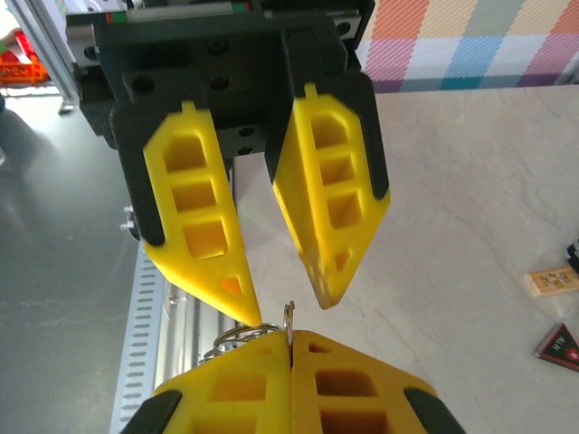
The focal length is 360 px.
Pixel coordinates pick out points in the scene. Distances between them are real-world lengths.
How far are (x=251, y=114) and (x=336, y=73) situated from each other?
0.04 m

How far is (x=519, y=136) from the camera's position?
24.52 inches

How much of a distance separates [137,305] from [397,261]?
34.0 centimetres

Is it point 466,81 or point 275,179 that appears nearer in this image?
point 275,179

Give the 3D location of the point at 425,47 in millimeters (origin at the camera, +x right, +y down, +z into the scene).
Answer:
(269, -327, 675)

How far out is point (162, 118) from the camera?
3.79 inches

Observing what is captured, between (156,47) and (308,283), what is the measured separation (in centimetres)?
38.8

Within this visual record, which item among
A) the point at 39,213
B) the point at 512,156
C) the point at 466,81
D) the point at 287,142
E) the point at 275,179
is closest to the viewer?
the point at 287,142

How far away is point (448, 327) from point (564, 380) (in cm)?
13.2

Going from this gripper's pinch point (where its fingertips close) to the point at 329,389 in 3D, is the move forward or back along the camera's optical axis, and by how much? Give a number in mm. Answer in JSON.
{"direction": "back", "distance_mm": 20}

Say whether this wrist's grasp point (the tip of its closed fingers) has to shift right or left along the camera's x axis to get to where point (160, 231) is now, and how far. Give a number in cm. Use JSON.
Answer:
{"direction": "left", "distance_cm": 3.5}

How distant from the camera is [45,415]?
370mm

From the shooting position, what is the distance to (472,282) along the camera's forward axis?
464 mm

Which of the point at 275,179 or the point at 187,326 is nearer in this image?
the point at 275,179

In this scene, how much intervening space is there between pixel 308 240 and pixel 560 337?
0.46m

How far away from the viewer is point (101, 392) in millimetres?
383

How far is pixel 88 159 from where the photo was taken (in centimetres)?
57.3

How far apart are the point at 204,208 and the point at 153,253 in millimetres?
18

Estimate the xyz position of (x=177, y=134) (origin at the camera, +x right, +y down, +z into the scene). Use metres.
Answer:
(-0.029, -0.023, 0.097)

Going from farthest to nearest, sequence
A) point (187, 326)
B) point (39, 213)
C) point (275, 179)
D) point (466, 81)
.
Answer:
1. point (466, 81)
2. point (39, 213)
3. point (187, 326)
4. point (275, 179)

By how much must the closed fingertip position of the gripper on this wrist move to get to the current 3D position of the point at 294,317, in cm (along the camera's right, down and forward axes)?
(1.0, 8.7, 34.2)

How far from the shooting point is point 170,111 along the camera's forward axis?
0.320ft

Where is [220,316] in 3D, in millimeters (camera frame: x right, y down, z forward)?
(-79, 120, 434)

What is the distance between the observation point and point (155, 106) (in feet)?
0.32

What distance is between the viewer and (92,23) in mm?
102

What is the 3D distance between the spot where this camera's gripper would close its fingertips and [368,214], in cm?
4.6

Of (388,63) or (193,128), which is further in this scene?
(388,63)
